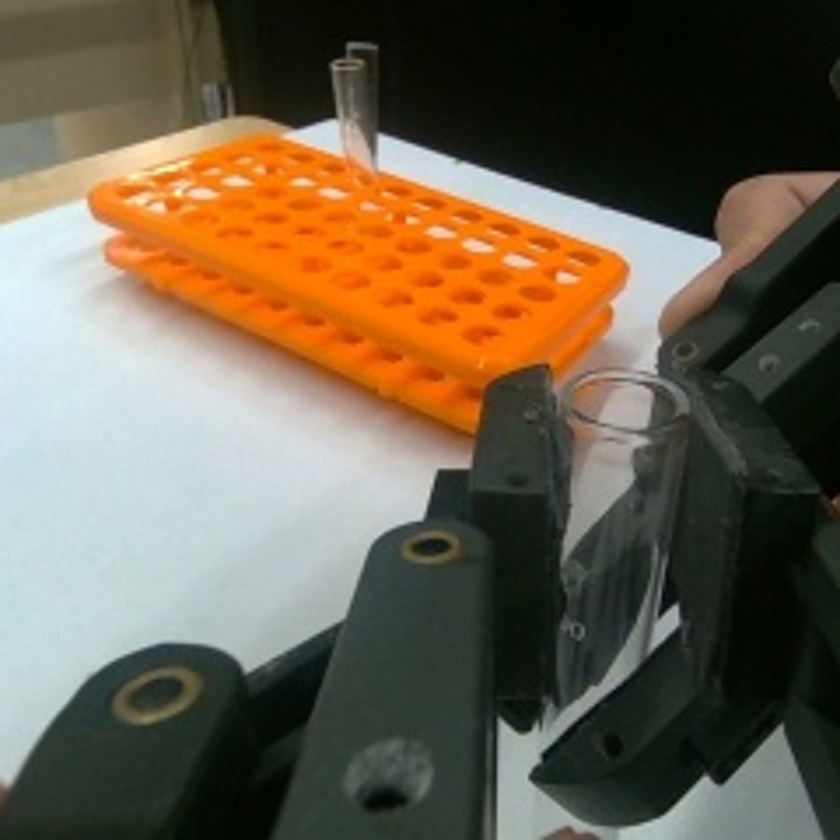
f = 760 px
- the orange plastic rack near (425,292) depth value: 32 cm.
